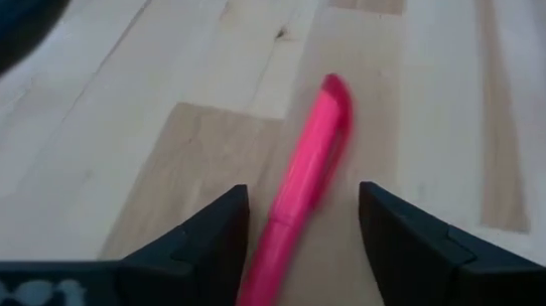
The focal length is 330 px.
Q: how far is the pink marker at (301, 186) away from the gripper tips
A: About 6 mm.
